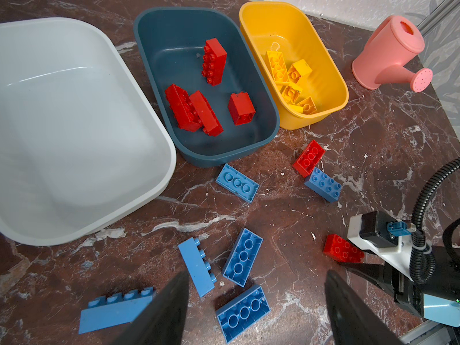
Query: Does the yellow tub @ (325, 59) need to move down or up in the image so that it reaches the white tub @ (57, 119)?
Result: down
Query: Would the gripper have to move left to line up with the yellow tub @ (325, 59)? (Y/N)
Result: N
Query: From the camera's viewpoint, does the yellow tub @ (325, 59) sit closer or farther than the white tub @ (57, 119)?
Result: farther
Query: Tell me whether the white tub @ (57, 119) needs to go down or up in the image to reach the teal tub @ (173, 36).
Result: up
